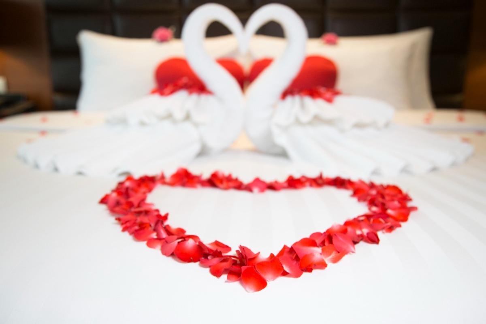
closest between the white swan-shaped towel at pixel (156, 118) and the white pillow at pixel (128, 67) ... the white swan-shaped towel
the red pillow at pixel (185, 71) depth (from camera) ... 2.06 m
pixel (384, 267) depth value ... 0.91 m
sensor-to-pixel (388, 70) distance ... 2.23 m
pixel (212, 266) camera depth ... 0.91 m
